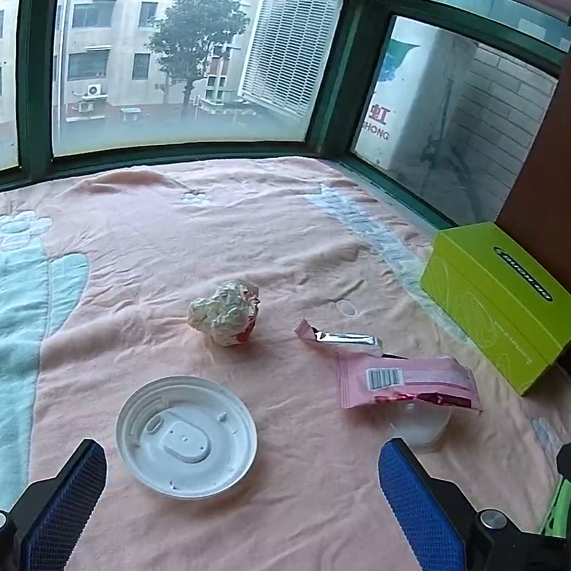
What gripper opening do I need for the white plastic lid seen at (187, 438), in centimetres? 10 cm
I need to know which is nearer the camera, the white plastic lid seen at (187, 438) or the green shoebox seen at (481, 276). The white plastic lid
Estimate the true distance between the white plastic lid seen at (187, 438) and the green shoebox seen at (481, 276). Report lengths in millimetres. 362 mm
